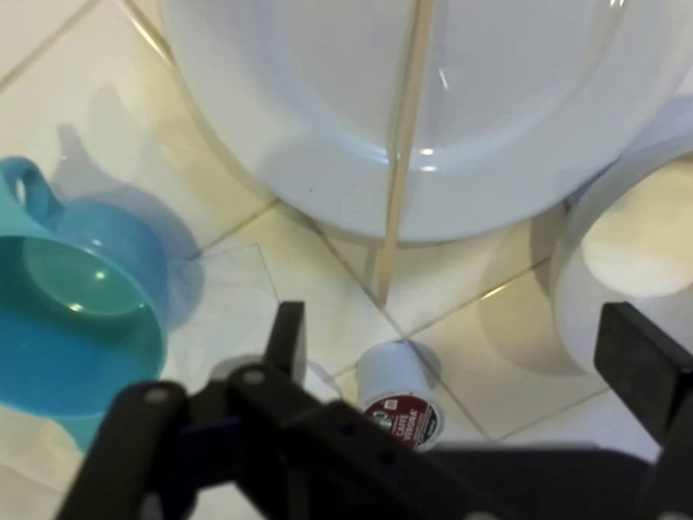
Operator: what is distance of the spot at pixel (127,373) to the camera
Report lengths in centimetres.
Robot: 26.2 centimeters
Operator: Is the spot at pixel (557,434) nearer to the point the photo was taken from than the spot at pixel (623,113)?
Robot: no
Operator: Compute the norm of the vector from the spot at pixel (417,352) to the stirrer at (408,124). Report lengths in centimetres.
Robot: 14.2 centimeters
